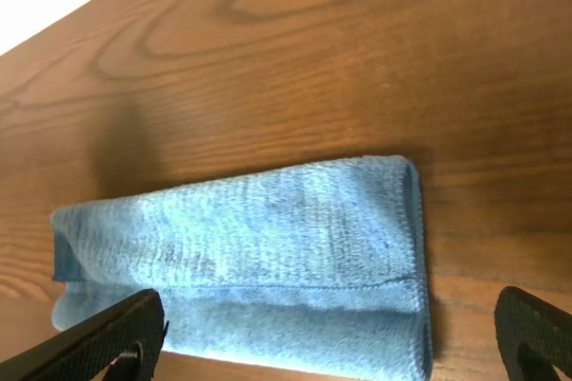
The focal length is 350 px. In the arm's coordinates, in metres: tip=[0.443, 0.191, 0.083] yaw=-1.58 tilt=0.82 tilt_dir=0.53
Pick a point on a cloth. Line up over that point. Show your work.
Cloth: pixel (275, 253)
Spot straight below the gripper: (406, 299)
Error right in the image: about -0.073 m
Error up in the image: about 0.022 m
Image right, in the arm's axes = (cos(yaw), sin(yaw)) = (cos(-1.58), sin(-1.58)) = (-0.009, -1.000)
Image up, in the arm's axes = (-sin(yaw), cos(yaw)) = (1.000, -0.009)
Move = error right * image right + error up * image up = -0.073 * (-0.009, -1.000) + 0.022 * (1.000, -0.009) = (0.023, 0.073) m
Target = tip + move = (0.443, 0.191) + (0.023, 0.073) = (0.466, 0.264) m
Distance to move = sqrt(0.023^2 + 0.073^2) = 0.077 m
Lined up before moving (within 0.02 m)? 0.077 >= 0.02, so no
